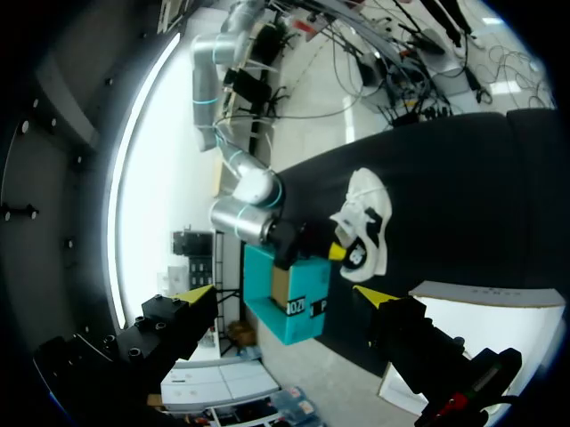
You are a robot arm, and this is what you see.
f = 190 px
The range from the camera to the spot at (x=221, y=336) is 308.7 cm.
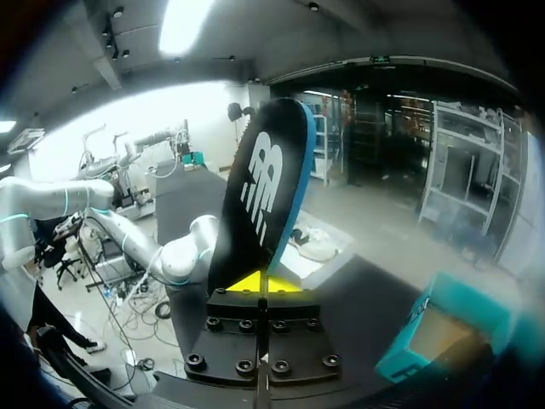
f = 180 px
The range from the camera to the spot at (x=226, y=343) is 5.6 cm.
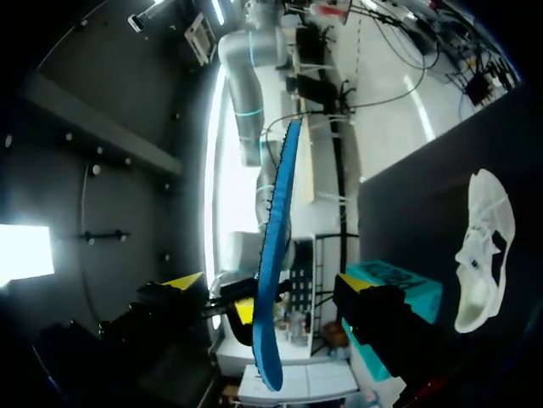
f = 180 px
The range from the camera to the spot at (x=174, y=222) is 301.1 cm.
